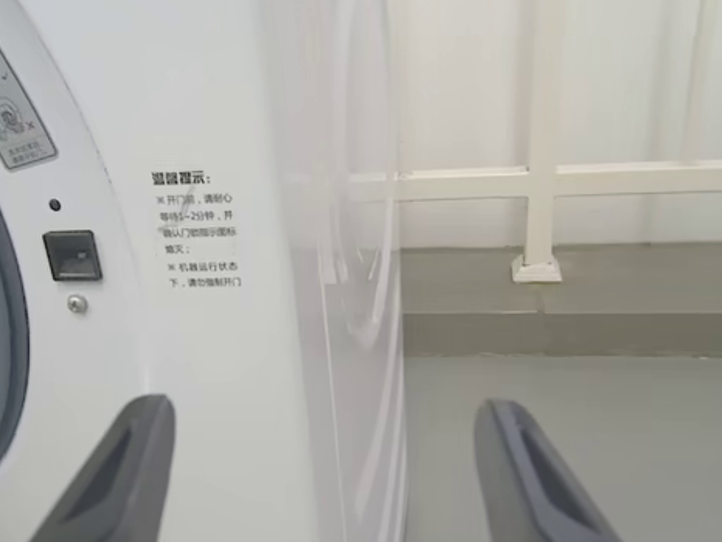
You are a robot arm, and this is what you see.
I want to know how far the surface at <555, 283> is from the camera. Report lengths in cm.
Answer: Its depth is about 111.0 cm.
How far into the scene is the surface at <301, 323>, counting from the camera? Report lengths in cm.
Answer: The depth is 29.3 cm.
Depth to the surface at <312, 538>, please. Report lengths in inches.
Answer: Around 12.9 in.
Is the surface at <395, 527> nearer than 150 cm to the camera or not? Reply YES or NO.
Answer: YES
